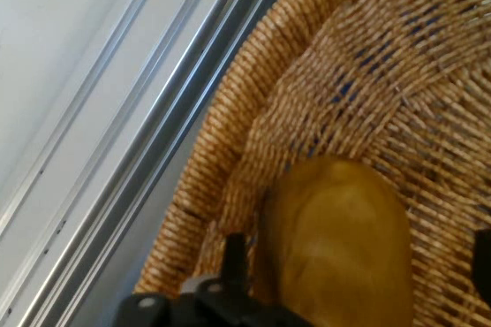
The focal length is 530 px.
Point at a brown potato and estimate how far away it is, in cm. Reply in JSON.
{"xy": [333, 249], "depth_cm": 17.6}
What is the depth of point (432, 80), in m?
0.227
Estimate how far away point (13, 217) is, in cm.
31.8
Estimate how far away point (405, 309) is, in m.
0.178
